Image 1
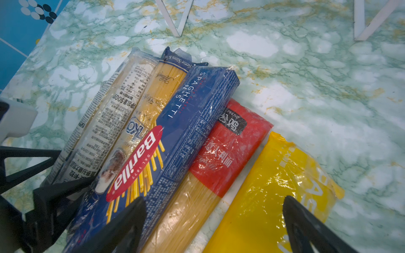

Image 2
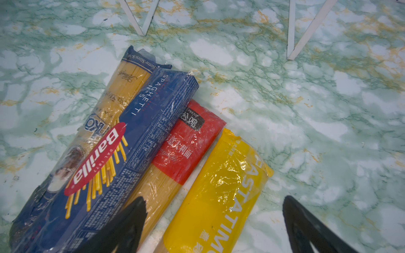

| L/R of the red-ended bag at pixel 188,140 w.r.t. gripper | left |
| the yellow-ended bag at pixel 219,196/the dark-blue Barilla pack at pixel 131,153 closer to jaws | the yellow-ended bag |
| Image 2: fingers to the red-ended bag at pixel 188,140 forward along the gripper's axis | 3.9in |
